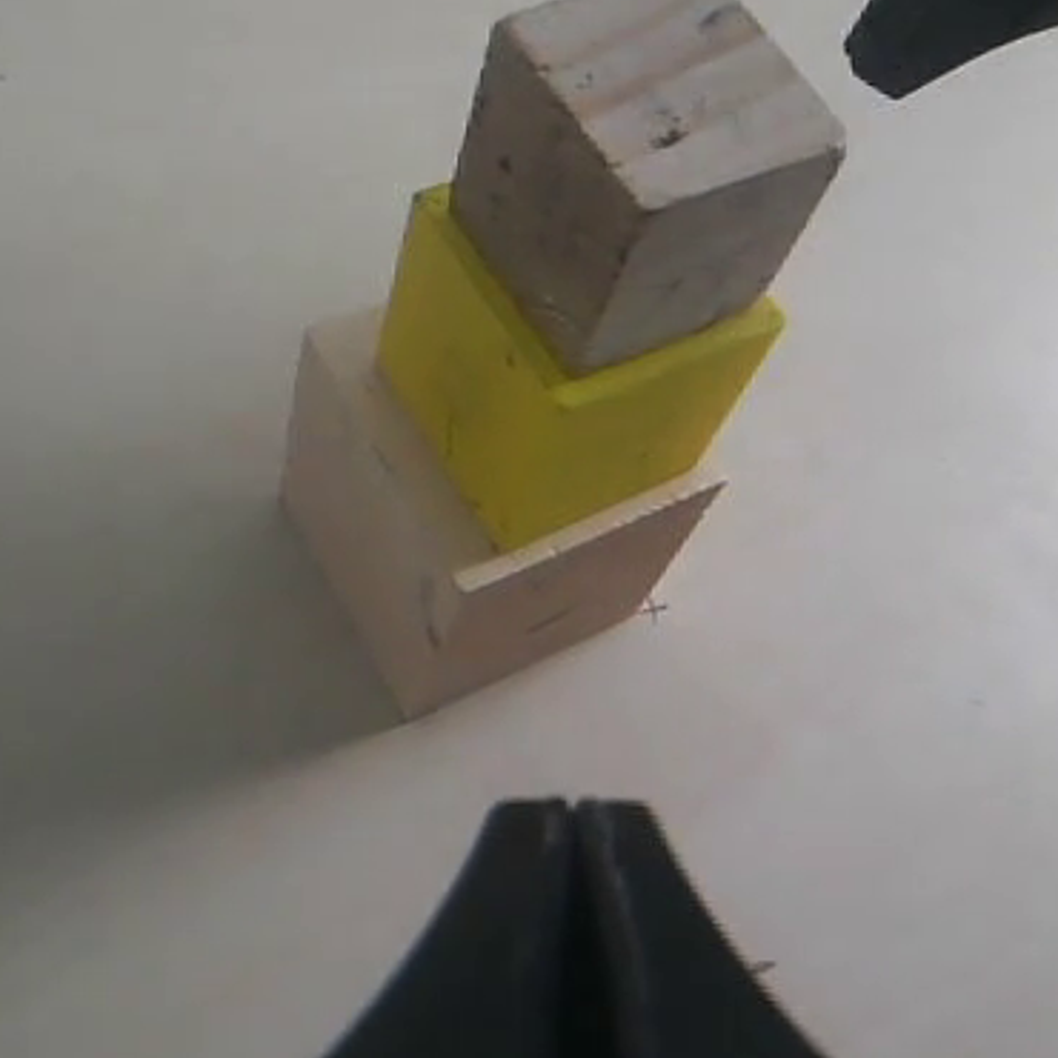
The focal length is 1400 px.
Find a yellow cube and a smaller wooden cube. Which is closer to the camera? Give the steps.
Yellow cube: pixel (539, 444), depth ~ 28.7 cm
Smaller wooden cube: pixel (647, 152), depth ~ 24.3 cm
Compare the depths: 24.3 < 28.7
Closer: smaller wooden cube
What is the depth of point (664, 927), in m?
0.09
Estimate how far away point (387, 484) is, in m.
0.33
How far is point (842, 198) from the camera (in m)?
0.53
